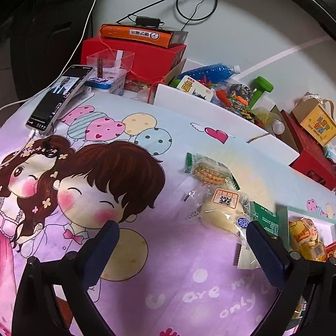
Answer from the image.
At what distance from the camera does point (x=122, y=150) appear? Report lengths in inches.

~9.1 inches

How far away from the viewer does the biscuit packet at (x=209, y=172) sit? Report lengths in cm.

~21.1 centimetres

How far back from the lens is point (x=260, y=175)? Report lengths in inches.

~11.2 inches

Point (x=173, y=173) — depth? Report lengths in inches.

~9.1 inches

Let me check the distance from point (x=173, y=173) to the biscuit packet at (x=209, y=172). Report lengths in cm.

~5.3 centimetres

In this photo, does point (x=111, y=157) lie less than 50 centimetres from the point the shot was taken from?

yes

